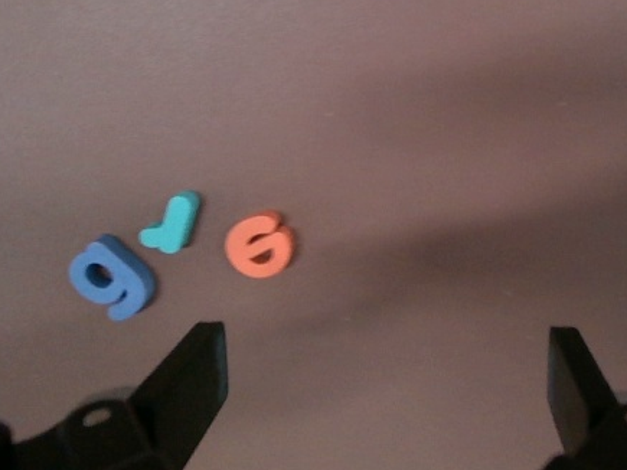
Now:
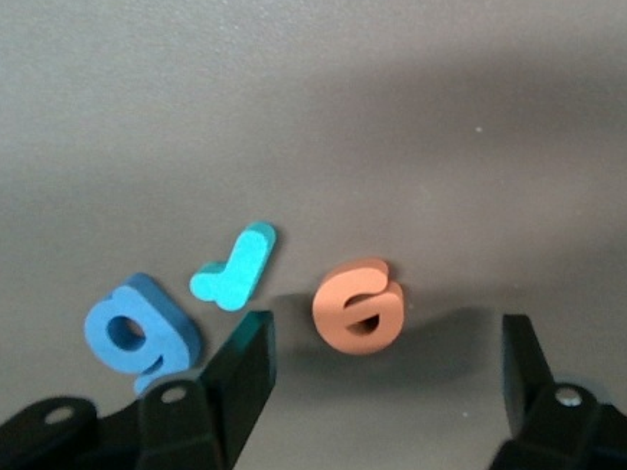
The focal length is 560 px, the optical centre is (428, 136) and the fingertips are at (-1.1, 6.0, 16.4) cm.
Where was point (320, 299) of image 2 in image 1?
[230, 239]
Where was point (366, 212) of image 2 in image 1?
[259, 178]
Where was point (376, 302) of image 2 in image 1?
[270, 239]
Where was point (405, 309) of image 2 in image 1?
[293, 244]
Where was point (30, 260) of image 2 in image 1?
[27, 229]
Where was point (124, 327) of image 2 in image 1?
[97, 272]
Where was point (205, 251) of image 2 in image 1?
[150, 214]
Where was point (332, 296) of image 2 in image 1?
[238, 236]
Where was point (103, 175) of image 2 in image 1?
[73, 166]
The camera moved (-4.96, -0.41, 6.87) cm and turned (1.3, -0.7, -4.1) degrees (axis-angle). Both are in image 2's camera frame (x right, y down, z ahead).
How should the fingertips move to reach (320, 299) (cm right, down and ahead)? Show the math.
Same point in image 1: (230, 239)
Lens distortion: small
Without the rotation = (230, 239) rotated by (-1.3, 0.7, 4.1) degrees = (230, 238)
Parallax in x = 230 - 320 = -90 px
Pixels from centre = 230 - 428 = -198 px
Depth = (focal length · move right - pixels from centre · move ahead) / parallax = (560 · (-4.96) - (-198) · 6.87) / (-90) = (-2777.6 - (-1360.26)) / (-90) = -1417.34 / (-90) = 15.7 cm
Right of the camera = (x - centre x) · depth / focal length = (320 - 428) · 15.7 / 560 = -3.0 cm
Down from the camera = (y - centre y) · depth / focal length = (299 - 136) · 15.7 / 560 = 4.6 cm
Offset = (right, down, depth) - fingertips = (-3.0, 4.6, 15.7) - (-1.1, 6.0, 16.4) = (-1.9, -1.4, -0.7) cm
Is that point where the fingertips would close? maybe
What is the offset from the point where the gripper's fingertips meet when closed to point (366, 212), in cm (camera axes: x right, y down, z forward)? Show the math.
Same point in image 1: (259, 178)
Lens distortion: small
Without the rotation = (259, 178) rotated by (-1.3, 0.7, 4.1) degrees = (263, 179)
Parallax in x = 263 - 366 = -103 px
Pixels from centre = 263 - 428 = -165 px
Depth = (focal length · move right - pixels from centre · move ahead) / parallax = (560 · (-4.96) - (-165) · 6.87) / (-103) = (-2777.6 - (-1133.55)) / (-103) = -1644.05 / (-103) = 16.0 cm
Right of the camera = (x - centre x) · depth / focal length = (366 - 428) · 16.0 / 560 = -1.8 cm
Down from the camera = (y - centre y) · depth / focal length = (212 - 136) · 16.0 / 560 = 2.2 cm
Offset = (right, down, depth) - fingertips = (-1.8, 2.2, 16.0) - (-1.1, 6.0, 16.4) = (-0.7, -3.8, -0.4) cm
Is that point where the fingertips would close? no
